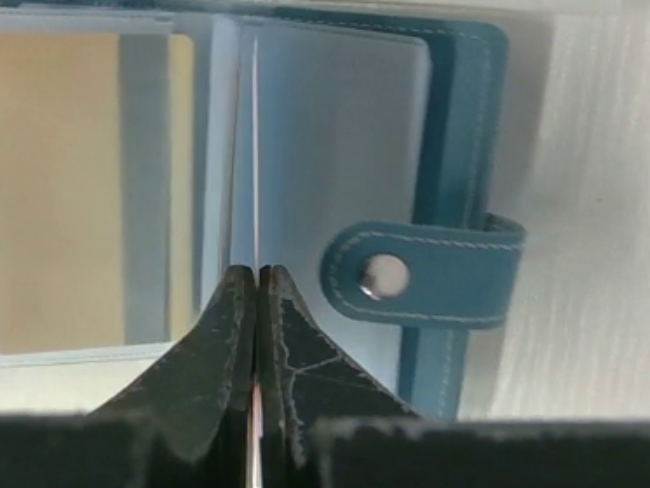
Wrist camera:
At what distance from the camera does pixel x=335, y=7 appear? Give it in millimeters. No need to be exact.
The camera sees pixel x=335, y=7 at a depth of 170 mm.
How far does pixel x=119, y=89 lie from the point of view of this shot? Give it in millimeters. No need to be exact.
Pixel x=119, y=89 sits 163 mm from the camera.
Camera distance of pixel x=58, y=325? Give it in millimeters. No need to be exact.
The z-distance from the camera to pixel x=58, y=325 is 172 mm.
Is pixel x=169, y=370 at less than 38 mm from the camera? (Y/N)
N
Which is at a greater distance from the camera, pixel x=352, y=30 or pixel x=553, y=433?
Looking at pixel x=352, y=30 and pixel x=553, y=433, the one further back is pixel x=352, y=30.
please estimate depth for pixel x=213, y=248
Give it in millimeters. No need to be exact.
Measured from the camera, pixel x=213, y=248 is 177 mm away.
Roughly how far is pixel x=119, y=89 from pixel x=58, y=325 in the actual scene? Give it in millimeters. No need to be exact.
The actual distance between pixel x=119, y=89 and pixel x=58, y=325 is close to 56 mm.
